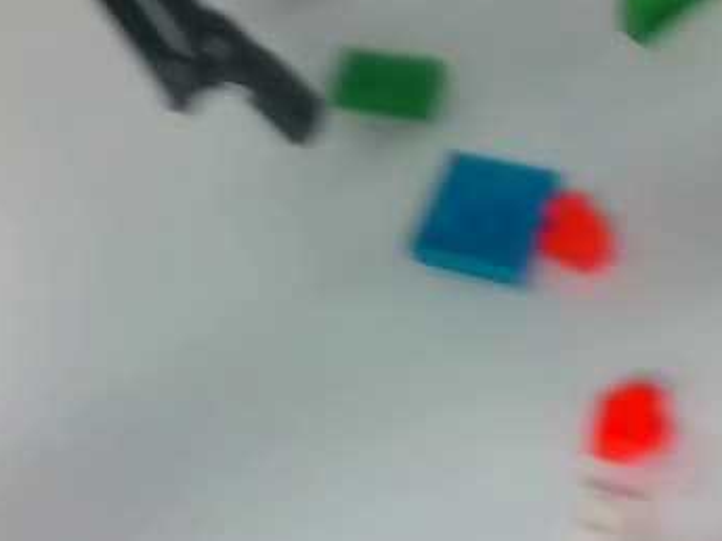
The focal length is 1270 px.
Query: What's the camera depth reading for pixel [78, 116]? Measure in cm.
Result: 40.6 centimetres
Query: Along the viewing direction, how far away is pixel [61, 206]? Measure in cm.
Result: 38.8 centimetres
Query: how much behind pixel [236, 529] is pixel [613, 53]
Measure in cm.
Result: 4.8 centimetres
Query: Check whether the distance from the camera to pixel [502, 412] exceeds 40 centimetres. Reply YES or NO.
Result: NO
